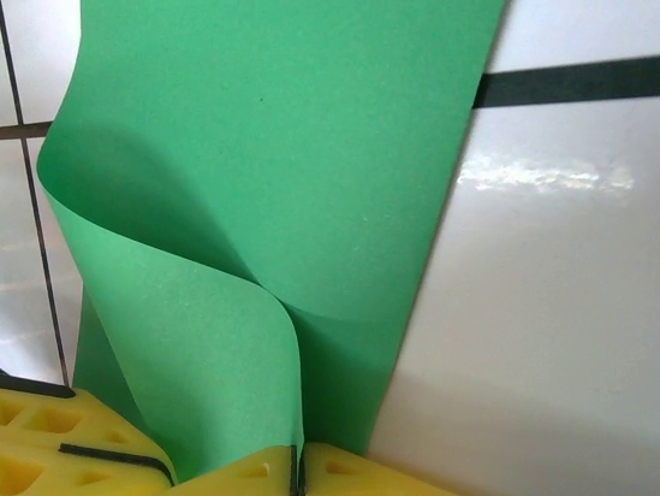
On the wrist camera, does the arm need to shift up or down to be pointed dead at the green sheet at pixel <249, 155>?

Up from the camera's view.

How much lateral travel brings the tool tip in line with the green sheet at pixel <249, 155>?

That's 0.9 cm left.

